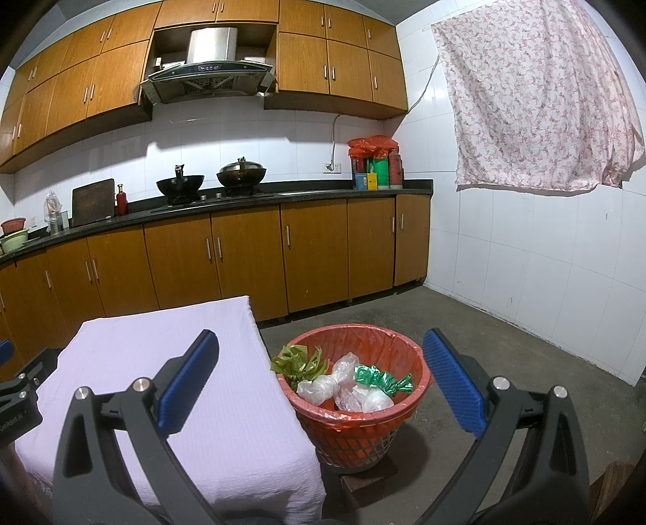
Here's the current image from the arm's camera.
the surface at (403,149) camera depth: 187cm
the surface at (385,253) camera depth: 166cm
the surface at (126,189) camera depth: 133cm
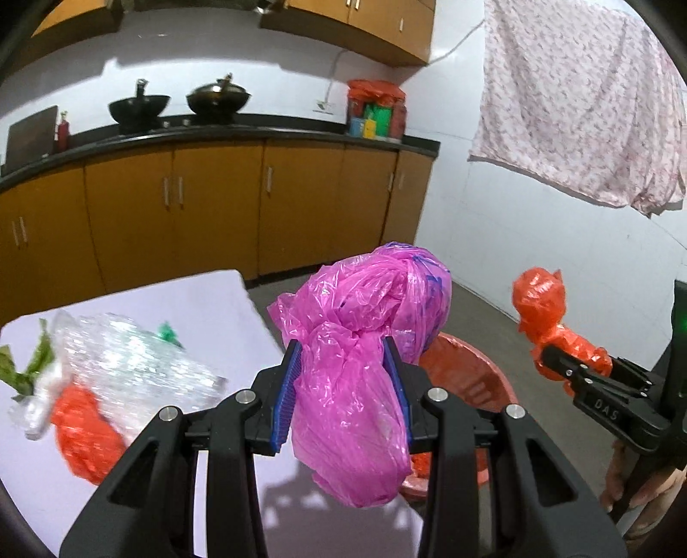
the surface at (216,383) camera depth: 24cm
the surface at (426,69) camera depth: 138cm
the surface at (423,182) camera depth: 161cm
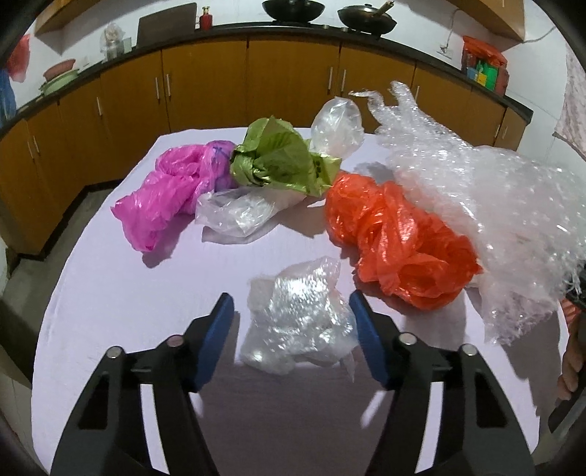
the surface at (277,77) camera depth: 76cm
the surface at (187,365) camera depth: 6cm
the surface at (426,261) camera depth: 11cm
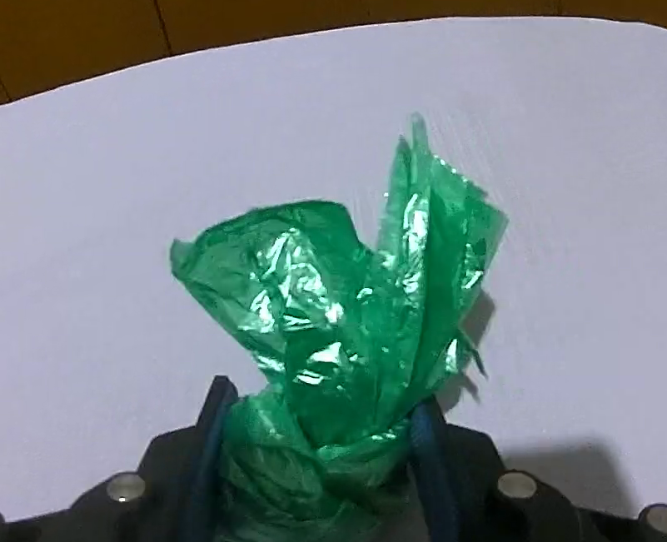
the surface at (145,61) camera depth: 87cm
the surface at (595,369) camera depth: 13cm
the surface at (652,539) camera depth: 6cm
